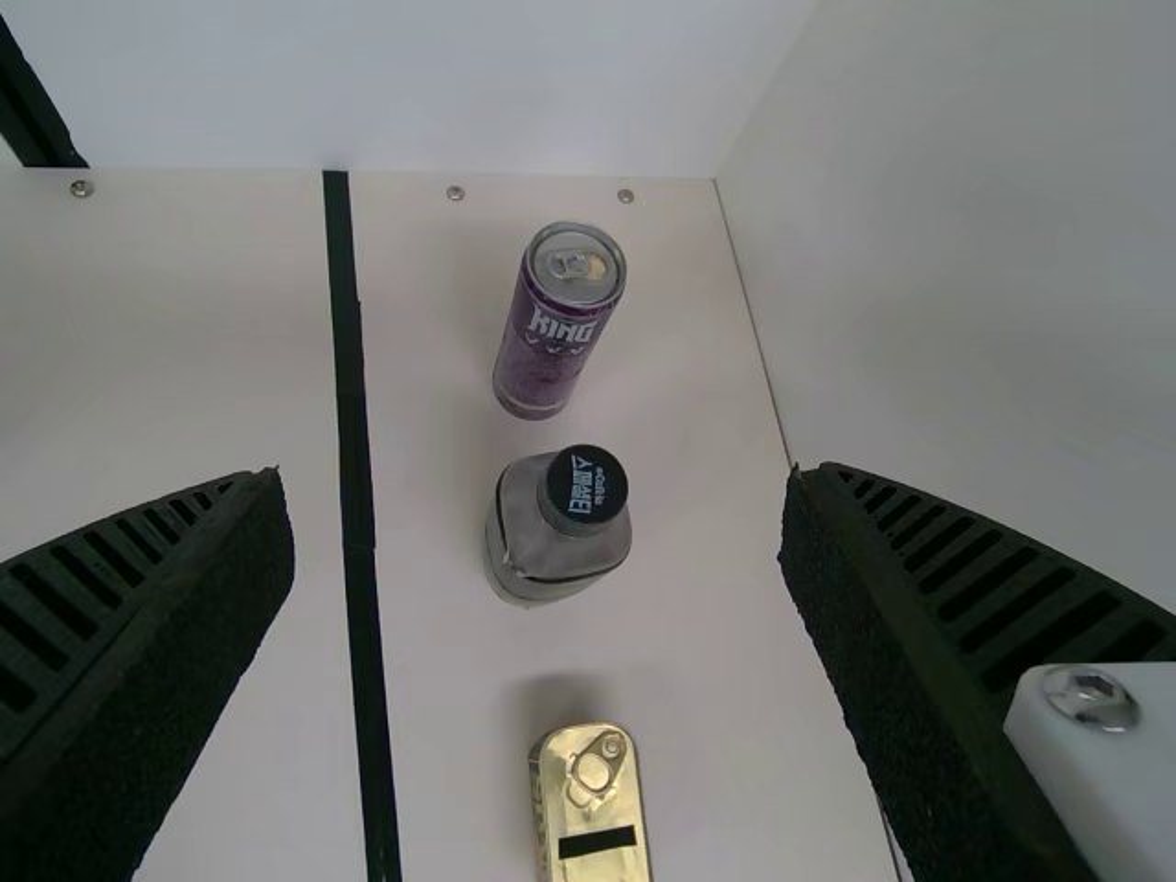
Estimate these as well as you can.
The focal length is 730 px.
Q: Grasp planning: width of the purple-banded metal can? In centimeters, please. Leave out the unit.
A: 5.3
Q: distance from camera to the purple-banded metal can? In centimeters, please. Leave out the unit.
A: 37.7
